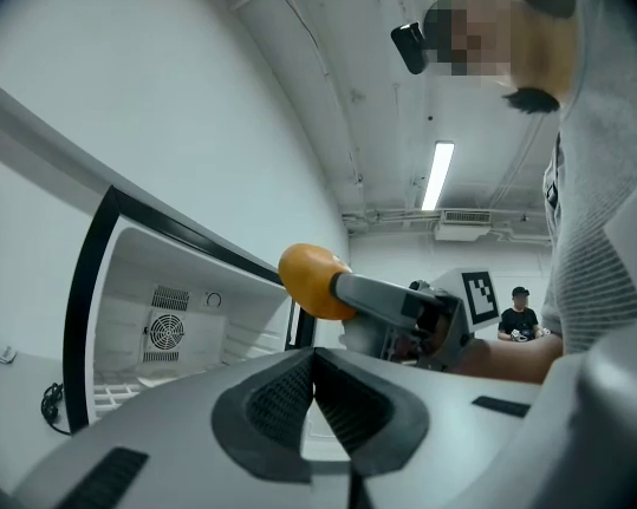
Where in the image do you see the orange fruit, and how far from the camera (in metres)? (311, 282), 0.15 m
